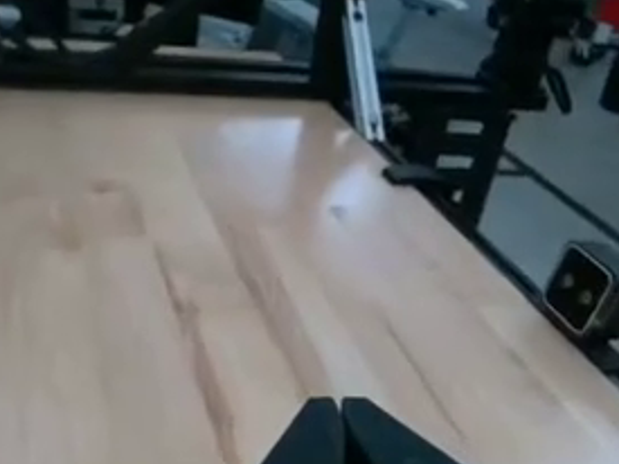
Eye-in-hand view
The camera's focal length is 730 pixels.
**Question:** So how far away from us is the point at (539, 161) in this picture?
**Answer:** 297.1 cm

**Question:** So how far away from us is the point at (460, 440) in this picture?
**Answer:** 34.8 cm

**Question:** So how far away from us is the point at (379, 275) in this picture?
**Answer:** 47.7 cm

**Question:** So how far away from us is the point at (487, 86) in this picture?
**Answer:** 84.3 cm

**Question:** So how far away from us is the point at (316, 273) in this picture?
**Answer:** 46.6 cm

